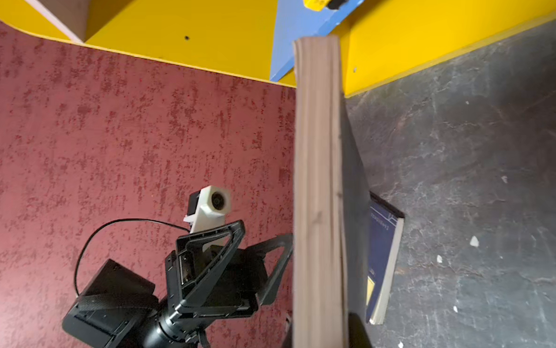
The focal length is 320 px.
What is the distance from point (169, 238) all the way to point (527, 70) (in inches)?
27.61

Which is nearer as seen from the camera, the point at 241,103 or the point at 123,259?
the point at 123,259

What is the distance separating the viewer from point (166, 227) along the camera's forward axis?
0.736m

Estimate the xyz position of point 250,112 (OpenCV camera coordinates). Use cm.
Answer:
(-6.1, -14.4, 79.0)

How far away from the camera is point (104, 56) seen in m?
0.722

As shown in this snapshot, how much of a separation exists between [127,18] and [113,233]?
0.427 m

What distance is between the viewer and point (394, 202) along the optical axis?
383mm

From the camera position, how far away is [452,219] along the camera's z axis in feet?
0.942

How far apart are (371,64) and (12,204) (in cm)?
70.5

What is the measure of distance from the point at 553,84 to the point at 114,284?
1.445 feet

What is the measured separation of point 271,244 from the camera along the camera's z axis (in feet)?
1.195

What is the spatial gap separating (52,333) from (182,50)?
575 millimetres

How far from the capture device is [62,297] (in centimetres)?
69.3

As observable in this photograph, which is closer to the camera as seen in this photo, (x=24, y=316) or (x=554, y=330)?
(x=554, y=330)

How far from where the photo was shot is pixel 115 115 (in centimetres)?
72.3

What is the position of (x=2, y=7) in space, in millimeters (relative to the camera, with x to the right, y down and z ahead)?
(-330, -192, 425)

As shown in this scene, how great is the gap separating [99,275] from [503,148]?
1.339ft

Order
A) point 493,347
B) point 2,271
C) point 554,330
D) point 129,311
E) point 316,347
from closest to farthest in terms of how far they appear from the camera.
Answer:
point 316,347 → point 554,330 → point 493,347 → point 129,311 → point 2,271

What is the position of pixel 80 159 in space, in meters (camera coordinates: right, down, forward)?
(-0.393, -0.031, 0.706)

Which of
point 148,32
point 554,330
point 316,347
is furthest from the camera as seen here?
point 148,32

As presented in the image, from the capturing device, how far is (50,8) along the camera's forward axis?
0.355 metres

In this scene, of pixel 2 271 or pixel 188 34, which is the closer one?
pixel 188 34

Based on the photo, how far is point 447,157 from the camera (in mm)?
299
